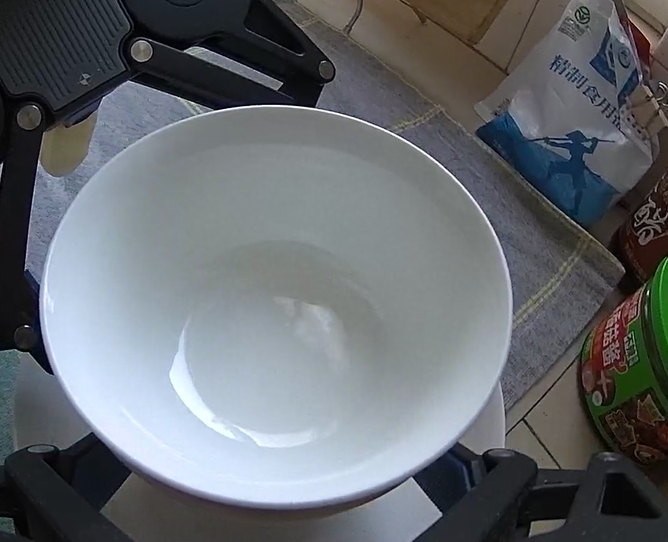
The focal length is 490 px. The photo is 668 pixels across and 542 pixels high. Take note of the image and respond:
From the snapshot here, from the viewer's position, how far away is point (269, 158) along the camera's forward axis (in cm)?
13.3

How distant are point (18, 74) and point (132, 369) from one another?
89mm

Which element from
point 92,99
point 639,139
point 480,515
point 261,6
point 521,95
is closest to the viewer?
point 480,515

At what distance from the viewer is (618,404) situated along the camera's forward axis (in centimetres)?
21.6

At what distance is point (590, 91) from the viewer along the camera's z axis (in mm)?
292

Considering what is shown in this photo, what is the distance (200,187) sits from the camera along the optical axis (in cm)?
13.0

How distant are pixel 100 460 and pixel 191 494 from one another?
0.122ft

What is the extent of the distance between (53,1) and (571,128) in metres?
0.299

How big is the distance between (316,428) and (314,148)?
0.075 meters

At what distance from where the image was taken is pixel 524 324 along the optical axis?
0.262 meters

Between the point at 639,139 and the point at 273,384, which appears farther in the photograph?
the point at 639,139

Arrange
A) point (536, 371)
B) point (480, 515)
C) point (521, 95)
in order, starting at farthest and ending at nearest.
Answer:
point (521, 95) > point (536, 371) > point (480, 515)

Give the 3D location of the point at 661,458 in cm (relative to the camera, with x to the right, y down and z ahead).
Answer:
(18.0, 9.4, 20.6)

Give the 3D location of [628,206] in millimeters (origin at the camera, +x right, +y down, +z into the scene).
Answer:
(217, -50, 311)

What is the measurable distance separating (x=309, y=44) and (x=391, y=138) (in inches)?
2.67

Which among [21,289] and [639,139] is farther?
[639,139]

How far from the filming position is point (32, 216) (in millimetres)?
238

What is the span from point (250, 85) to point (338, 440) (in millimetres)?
115

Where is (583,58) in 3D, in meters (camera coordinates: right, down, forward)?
(0.181, -0.153, 0.294)

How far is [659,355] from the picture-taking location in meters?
0.190

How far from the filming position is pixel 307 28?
391 mm

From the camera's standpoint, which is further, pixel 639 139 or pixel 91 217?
pixel 639 139

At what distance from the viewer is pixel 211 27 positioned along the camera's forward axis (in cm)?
14.3
